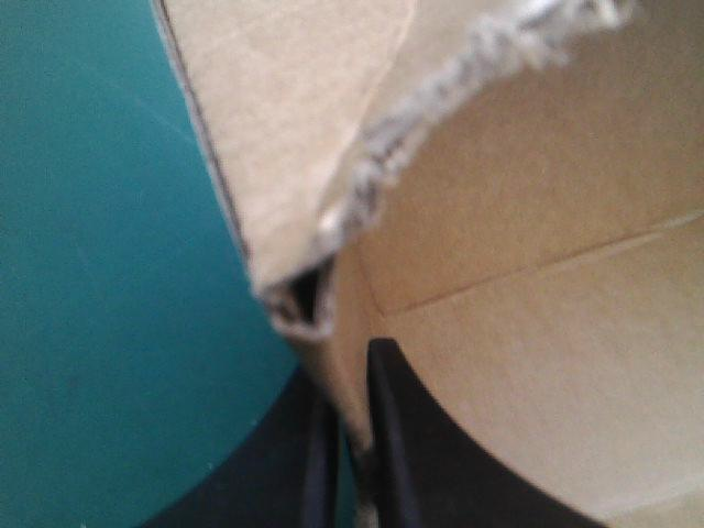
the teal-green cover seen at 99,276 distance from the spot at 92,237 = 1.9cm
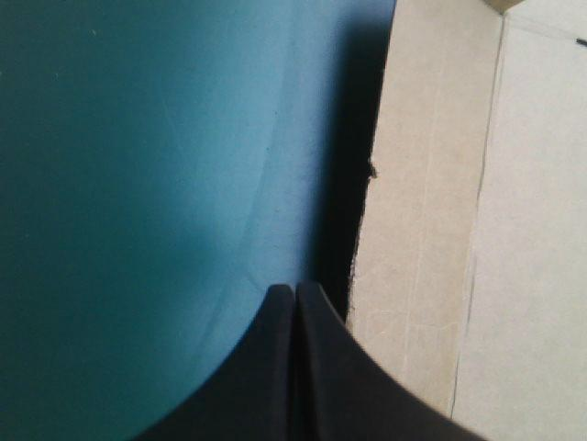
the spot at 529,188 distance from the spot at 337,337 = 23.8cm
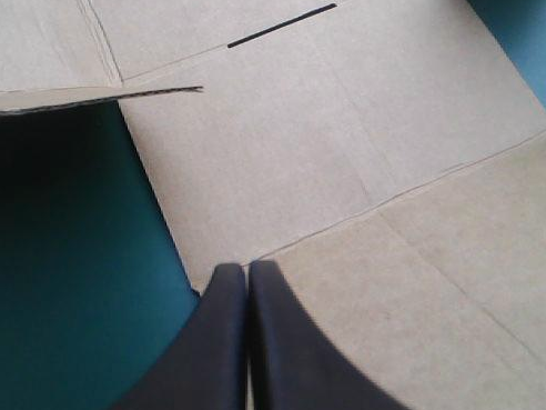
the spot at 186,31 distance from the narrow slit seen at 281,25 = 4.6cm
